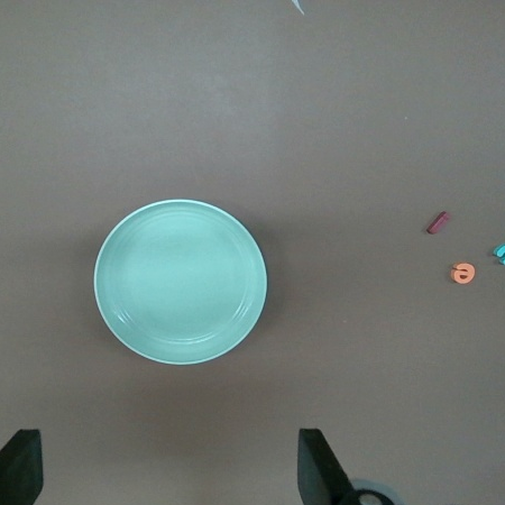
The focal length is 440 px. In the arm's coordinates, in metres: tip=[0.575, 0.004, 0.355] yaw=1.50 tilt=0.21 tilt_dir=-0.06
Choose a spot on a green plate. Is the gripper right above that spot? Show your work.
Green plate: pixel (181, 277)
Spot straight below the gripper: (188, 239)
Gap right in the image ≈ -0.010 m
Gap up in the image ≈ -0.046 m
Image right, in the arm's axes = (cos(yaw), sin(yaw)) = (cos(1.50), sin(1.50)) = (0.071, 0.997)
Image up, in the arm's axes = (-sin(yaw), cos(yaw)) = (-0.997, 0.071)
Move = gap right · image right + gap up · image up = -0.010 · (0.071, 0.997) + (-0.046) · (-0.997, 0.071) = (0.045, -0.013) m
Goal = tip + move = (0.575, 0.004) + (0.045, -0.013) = (0.620, -0.009) m
Distance to move = √(0.045² + (-0.013)²) = 0.047 m
Lined up (within 0.02 m)? 0.047 ≥ 0.02, so no
